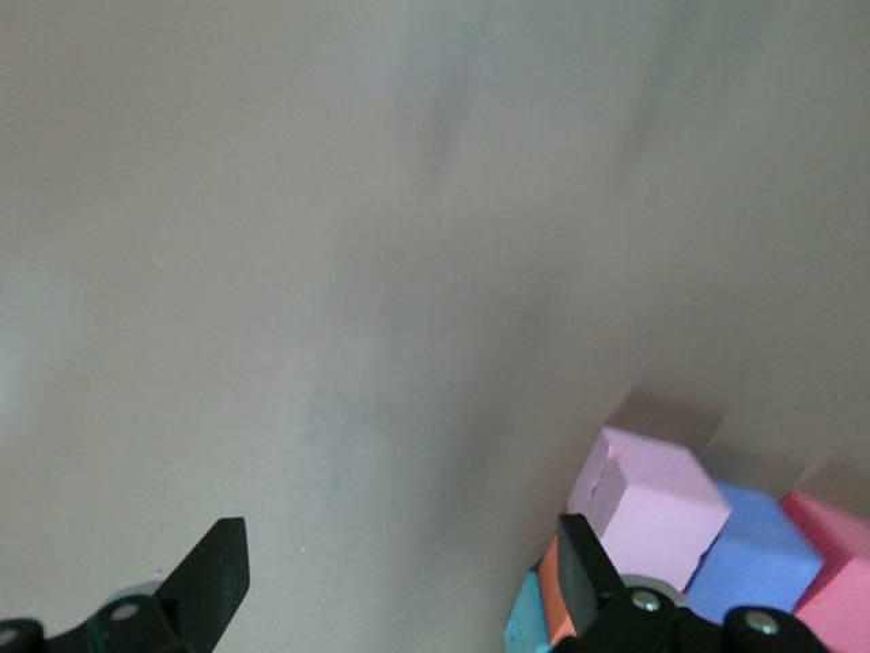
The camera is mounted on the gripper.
Operator: How does the arm need to move the fingertips, in the gripper frame, to reach the light blue block at (759,563)? Reply in plain English.
Robot: Getting the fingertips onto the light blue block at (759,563) requires moving 19.1 centimetres right, 8.6 centimetres down and 11.6 centimetres forward.
Operator: To center the gripper on the pink block at (645,493), go left or right? Reply in plain English.
Robot: The lateral correction needed for the pink block at (645,493) is to the right.
Operator: Does the TCP fall short of the pink block at (645,493) after 16 centimetres along its heading? Return a boolean.
Robot: False
